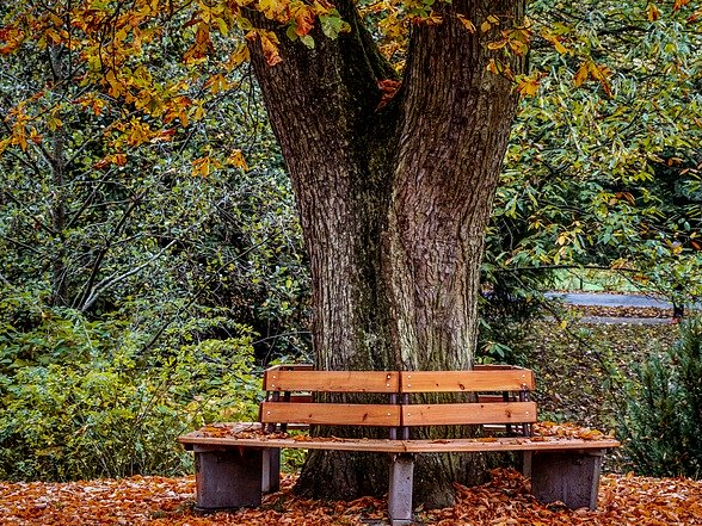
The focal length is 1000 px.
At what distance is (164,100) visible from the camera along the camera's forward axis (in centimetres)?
748

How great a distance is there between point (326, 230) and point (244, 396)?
4203 millimetres

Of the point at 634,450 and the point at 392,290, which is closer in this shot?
the point at 392,290

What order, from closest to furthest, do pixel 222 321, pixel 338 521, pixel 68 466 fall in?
pixel 338 521, pixel 68 466, pixel 222 321

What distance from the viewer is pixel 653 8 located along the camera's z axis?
8.25 m

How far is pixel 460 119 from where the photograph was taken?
6.10m

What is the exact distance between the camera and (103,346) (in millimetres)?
10228

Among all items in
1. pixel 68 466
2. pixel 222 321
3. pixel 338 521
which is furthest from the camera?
pixel 222 321

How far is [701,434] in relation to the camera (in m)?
8.54

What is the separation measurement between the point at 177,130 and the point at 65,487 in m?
3.97

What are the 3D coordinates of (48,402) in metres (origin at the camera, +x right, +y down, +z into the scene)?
(-2.53, 1.17, 8.47)

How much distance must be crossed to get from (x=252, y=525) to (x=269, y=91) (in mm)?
2649

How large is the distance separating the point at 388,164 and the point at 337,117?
43 centimetres

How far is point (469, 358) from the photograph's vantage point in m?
6.48

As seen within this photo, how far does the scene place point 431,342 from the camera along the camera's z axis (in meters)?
6.31

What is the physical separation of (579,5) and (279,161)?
373 centimetres

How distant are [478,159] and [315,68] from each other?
1.14 m

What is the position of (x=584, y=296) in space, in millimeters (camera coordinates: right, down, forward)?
(5629, 803, 23907)

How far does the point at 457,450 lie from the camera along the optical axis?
573 centimetres

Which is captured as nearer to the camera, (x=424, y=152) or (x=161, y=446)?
(x=424, y=152)

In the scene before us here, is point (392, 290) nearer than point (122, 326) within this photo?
Yes

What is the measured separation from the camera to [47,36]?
24.2ft

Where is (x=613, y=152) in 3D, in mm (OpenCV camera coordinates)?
(2512, -1064, 9543)
